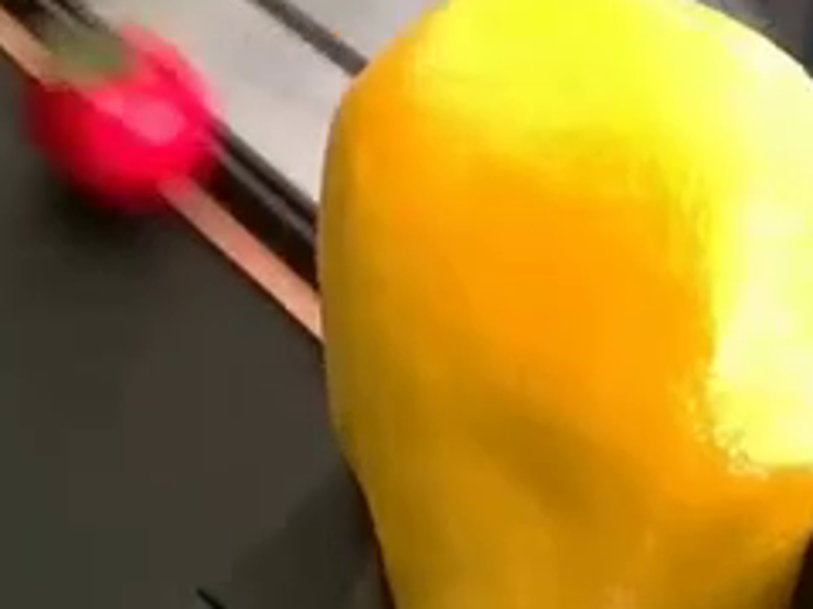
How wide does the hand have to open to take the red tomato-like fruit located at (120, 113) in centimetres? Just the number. 6.5
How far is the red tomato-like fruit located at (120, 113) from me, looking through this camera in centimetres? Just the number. 42.9
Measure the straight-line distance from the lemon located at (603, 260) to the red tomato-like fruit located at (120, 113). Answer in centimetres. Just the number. 38.3
